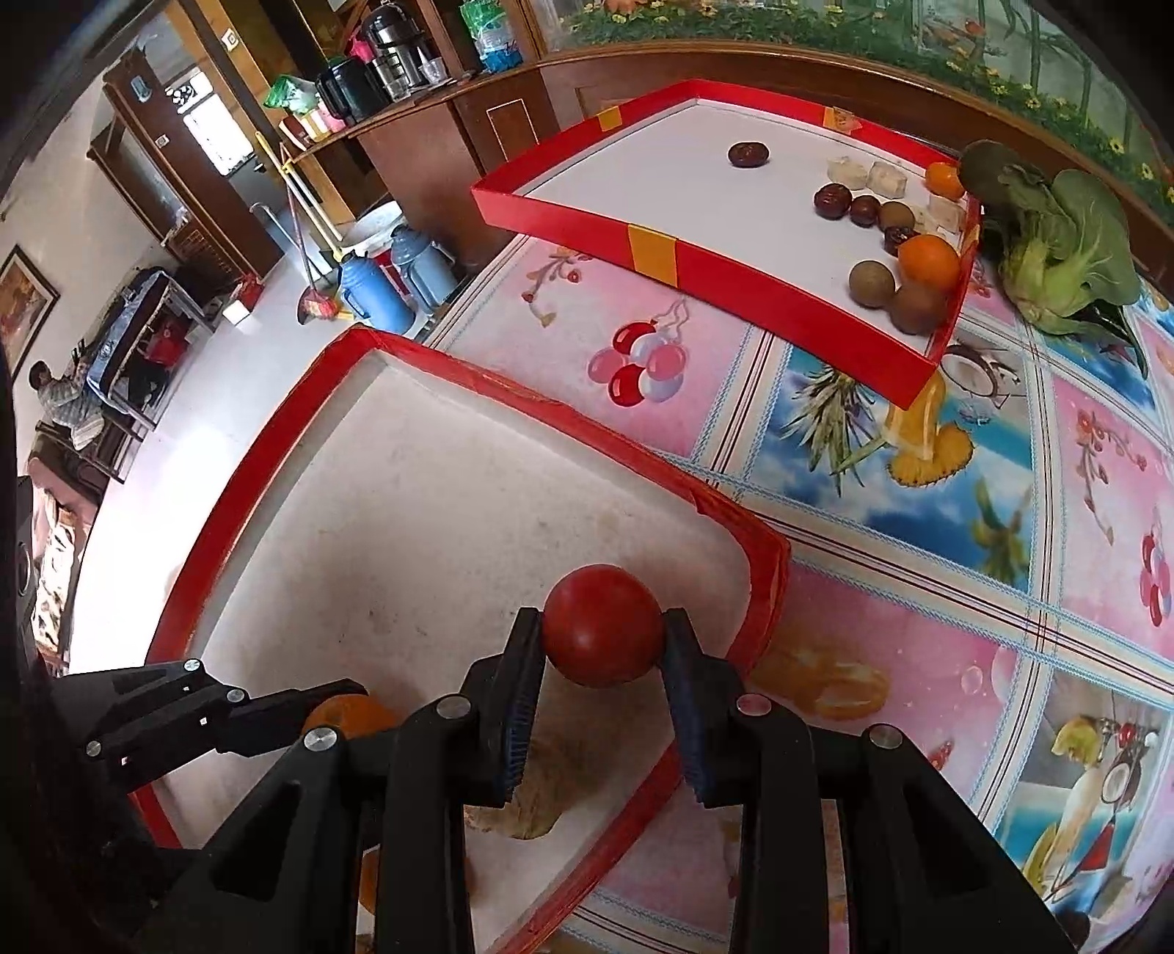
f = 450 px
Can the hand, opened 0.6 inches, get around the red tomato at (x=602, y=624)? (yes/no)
No

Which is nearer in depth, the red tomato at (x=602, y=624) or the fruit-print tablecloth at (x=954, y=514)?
The red tomato

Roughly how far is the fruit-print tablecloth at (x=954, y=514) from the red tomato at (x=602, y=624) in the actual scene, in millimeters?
135 millimeters

